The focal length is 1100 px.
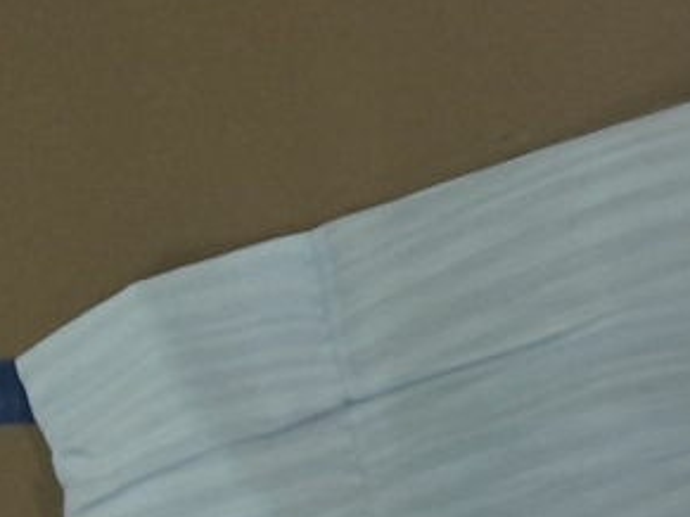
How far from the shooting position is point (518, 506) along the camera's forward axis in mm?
169

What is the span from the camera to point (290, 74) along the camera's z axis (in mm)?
169

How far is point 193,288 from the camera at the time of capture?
166 millimetres

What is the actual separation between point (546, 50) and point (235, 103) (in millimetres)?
48

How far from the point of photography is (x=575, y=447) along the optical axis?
0.557 ft

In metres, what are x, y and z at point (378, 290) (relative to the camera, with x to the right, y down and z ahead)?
(0.005, 0.005, 0.169)

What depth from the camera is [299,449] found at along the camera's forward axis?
16.6 cm

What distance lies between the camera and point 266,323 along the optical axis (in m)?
0.17

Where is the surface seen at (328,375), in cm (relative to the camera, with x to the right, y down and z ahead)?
(-0.3, 1.8, 16.8)

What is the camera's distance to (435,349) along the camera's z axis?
0.554ft

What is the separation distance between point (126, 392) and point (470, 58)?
0.239ft

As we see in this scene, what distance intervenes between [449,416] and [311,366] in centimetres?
2.2

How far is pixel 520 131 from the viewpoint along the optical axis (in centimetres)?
17.2

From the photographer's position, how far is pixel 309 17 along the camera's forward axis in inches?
6.68

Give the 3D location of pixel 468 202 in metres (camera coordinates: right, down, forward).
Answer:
(0.019, -0.008, 0.170)

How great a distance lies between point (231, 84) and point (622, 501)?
8.7 centimetres

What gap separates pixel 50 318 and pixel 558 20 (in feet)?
0.29
